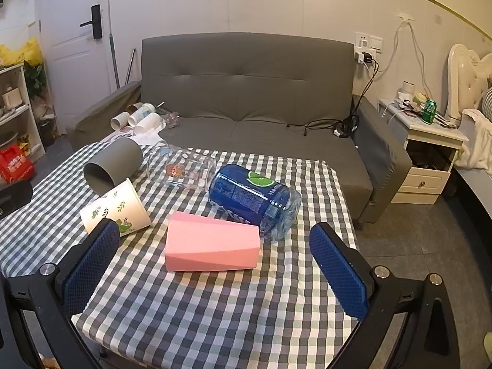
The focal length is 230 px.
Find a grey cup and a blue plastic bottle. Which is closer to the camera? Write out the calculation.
Grey cup: at (114, 166), depth ≈ 33.7 cm
Blue plastic bottle: at (253, 196), depth ≈ 26.3 cm
Depths: 26.3 < 33.7
Closer: blue plastic bottle
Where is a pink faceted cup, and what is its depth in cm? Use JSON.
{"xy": [212, 242], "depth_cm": 21.7}
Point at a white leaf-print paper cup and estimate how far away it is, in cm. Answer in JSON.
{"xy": [116, 210], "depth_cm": 25.3}
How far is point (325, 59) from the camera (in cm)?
94.2
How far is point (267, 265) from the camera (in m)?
0.241
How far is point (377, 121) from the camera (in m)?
0.767
